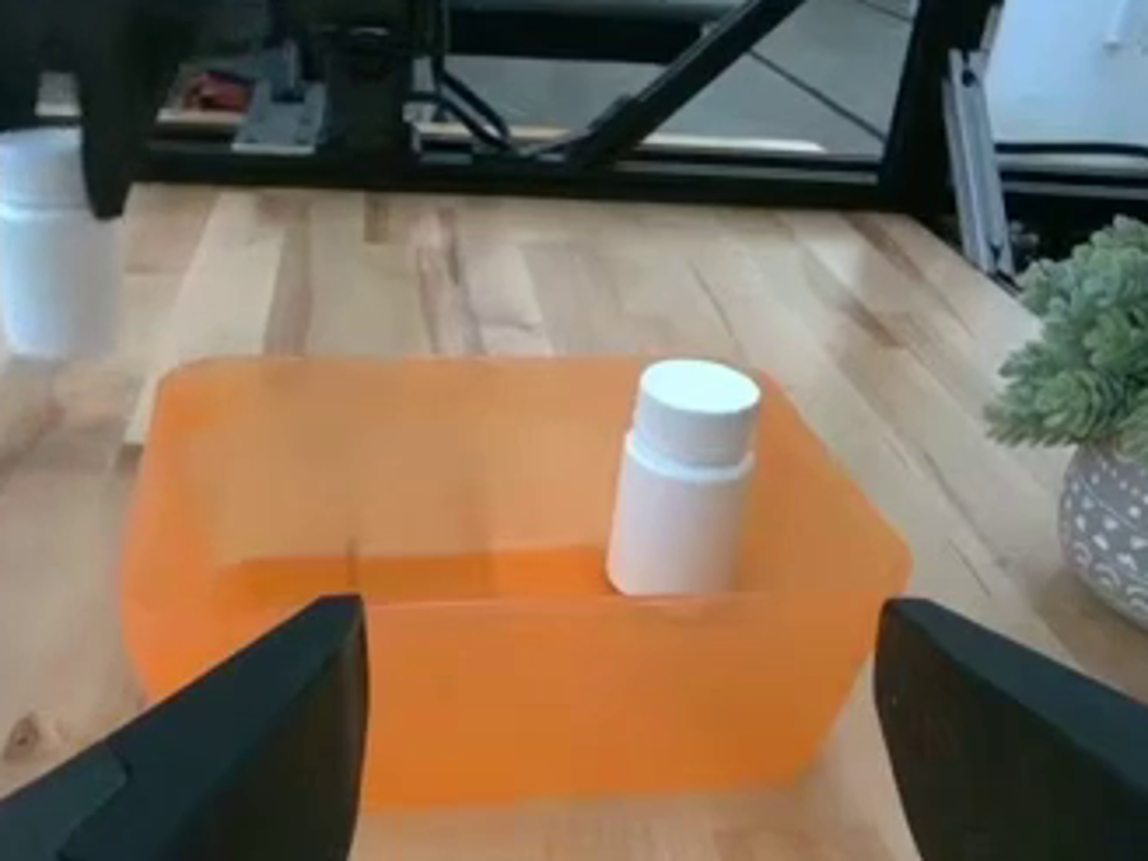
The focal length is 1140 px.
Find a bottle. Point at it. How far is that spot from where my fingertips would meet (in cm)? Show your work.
Where the fingertips would meet: pixel (630, 648), depth ≈ 11.0 cm
Bottle: pixel (691, 442), depth ≈ 32.2 cm
Ahead = object depth - fingertip depth = 32.2 - 11.0 = 21.2 cm
Right of the fingertips ≈ 3.7 cm
Down from the fingertips ≈ -2.1 cm
Distance = sqrt(ahead^2 + right^2 + down^2) = sqrt(21.2^2 + 3.7^2 + (-2.1)^2) = 21.6 cm
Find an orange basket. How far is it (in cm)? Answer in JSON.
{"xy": [393, 477], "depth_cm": 35.8}
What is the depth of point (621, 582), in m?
0.358
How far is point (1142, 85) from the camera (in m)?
3.283
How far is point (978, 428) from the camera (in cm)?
50.0
